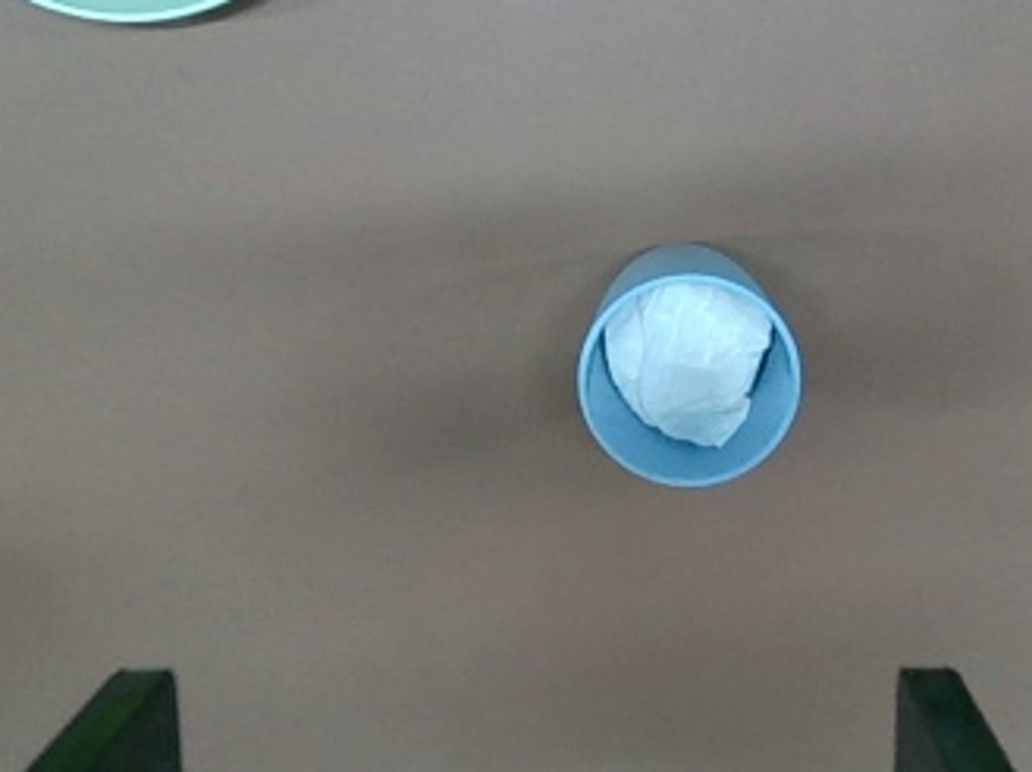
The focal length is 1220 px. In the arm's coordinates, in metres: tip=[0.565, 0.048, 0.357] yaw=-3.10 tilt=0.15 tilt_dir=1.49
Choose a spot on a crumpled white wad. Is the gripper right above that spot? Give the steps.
Crumpled white wad: pixel (685, 362)
Going straight down, the gripper lands at: (609, 179)
Error right in the image ≈ 0.030 m
Error up in the image ≈ -0.058 m
Image right, in the arm's axes = (cos(yaw), sin(yaw)) = (cos(-3.10), sin(-3.10)) = (-0.999, -0.042)
Image up, in the arm's axes = (-sin(yaw), cos(yaw)) = (0.042, -0.999)
Move = error right × image right + error up × image up = 0.030 × (-0.999, -0.042) + (-0.058) × (0.042, -0.999) = (-0.032, 0.057) m
Target = tip + move = (0.565, 0.048) + (-0.032, 0.057) = (0.533, 0.105) m
Length of the move = √((-0.032)² + 0.057²) = 0.065 m
Lined up (within 0.02 m)? 0.065 ≥ 0.02, so no
